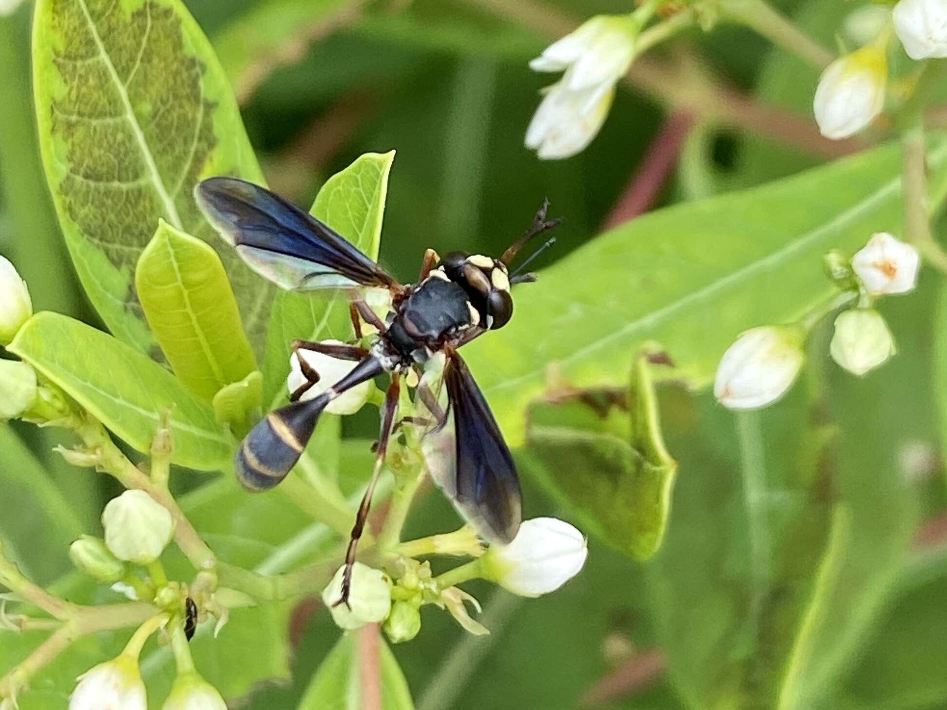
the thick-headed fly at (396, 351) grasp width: 2 centimetres.
